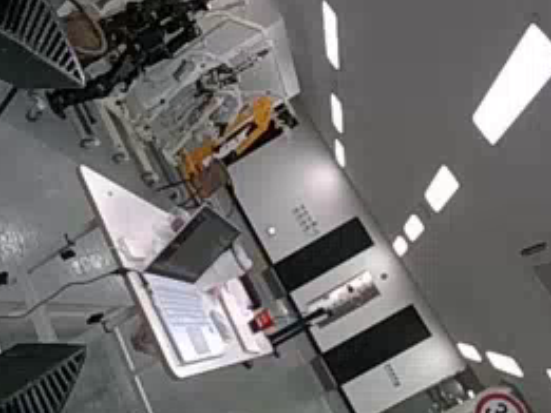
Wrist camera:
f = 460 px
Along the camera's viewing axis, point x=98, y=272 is 8 feet out.
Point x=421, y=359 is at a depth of 30 feet.
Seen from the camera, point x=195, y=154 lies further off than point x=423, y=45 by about 9 feet.
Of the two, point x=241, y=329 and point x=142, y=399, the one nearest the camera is point x=241, y=329.
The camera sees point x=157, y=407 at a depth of 8 feet.
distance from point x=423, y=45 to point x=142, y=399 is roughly 11 feet
